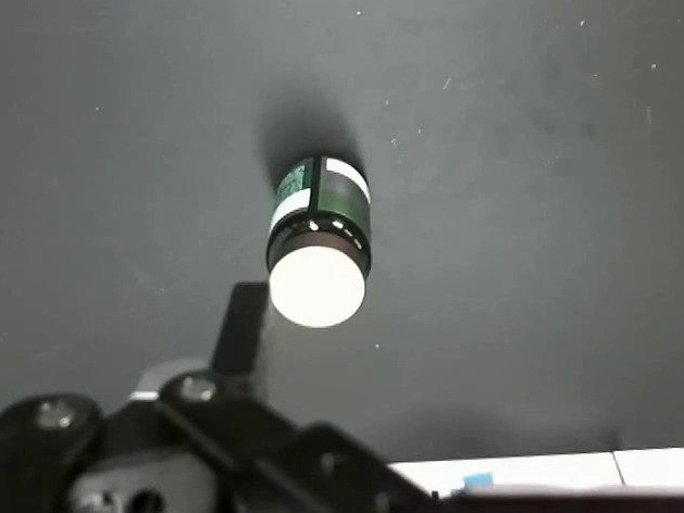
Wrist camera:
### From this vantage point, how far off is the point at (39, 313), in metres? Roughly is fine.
0.61 metres

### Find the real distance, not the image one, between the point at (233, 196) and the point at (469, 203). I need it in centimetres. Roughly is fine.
16 centimetres

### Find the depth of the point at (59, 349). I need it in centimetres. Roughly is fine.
63 centimetres

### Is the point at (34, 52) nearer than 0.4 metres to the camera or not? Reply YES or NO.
NO

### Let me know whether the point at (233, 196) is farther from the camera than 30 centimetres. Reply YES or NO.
YES

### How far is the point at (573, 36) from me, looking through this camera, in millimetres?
490 millimetres

